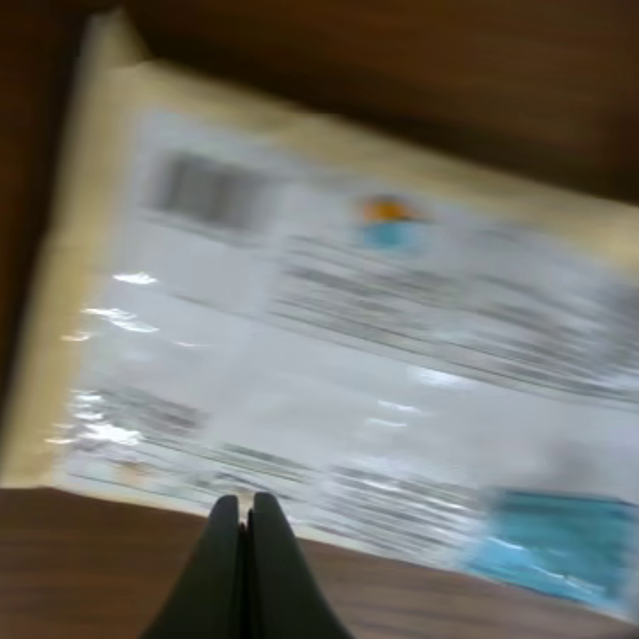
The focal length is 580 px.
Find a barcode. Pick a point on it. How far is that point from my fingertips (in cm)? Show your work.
Where the fingertips would meet: at (245, 524), depth ≈ 9.5 cm
Barcode: at (208, 196), depth ≈ 17.2 cm
Ahead = object depth - fingertip depth = 17.2 - 9.5 = 7.7 cm
Right of the fingertips ≈ -1.2 cm
Down from the fingertips ≈ -7.1 cm
Distance = sqrt(ahead^2 + right^2 + down^2) = sqrt(7.7^2 + (-1.2)^2 + (-7.1)^2) = 10.5 cm
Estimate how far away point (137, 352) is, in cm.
18.1
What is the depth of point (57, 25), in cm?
15.9
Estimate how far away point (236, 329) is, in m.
0.18
